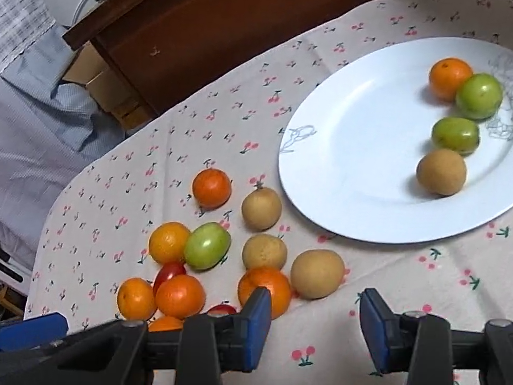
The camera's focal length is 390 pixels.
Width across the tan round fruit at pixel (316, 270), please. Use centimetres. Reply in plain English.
Just about 3.1cm.

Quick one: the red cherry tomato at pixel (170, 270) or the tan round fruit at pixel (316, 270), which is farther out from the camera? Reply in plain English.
The more distant is the red cherry tomato.

